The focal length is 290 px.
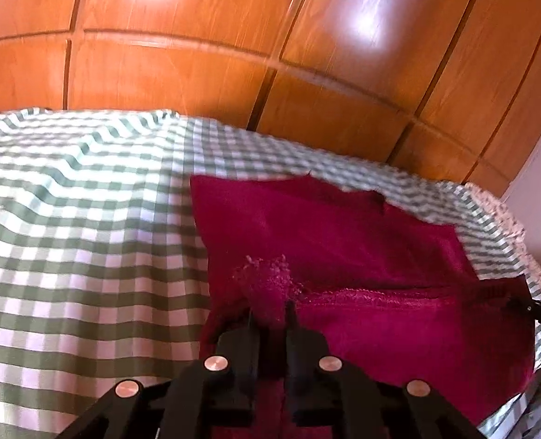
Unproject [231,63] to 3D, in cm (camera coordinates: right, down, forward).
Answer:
(-7.4, -30.1, 48.8)

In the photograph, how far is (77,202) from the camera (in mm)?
254

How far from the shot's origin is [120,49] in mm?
408

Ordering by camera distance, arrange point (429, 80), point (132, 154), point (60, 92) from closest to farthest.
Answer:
point (132, 154) → point (60, 92) → point (429, 80)

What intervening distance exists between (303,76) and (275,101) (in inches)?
3.16

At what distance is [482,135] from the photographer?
74.5 centimetres

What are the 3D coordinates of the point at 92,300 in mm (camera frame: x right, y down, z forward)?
(-140, 61, 187)

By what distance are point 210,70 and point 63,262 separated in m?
0.436

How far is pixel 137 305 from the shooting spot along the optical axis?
199 millimetres

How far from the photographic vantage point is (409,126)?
2.205ft

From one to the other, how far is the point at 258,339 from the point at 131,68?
1.786ft

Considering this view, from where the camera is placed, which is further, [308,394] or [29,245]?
[29,245]

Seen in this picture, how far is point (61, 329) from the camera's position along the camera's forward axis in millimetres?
157

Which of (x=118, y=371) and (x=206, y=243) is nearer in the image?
(x=118, y=371)

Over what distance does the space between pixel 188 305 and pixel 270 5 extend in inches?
20.33

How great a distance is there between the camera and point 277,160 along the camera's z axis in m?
0.448

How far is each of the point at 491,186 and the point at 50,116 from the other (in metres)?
1.450

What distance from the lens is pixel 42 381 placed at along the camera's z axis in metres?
0.121

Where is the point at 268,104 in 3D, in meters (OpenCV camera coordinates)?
(-0.004, -0.239, 0.561)

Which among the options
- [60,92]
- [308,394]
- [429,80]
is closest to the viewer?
[308,394]

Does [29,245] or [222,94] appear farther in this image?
[222,94]

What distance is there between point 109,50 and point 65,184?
0.315 meters

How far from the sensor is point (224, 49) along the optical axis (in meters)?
0.465
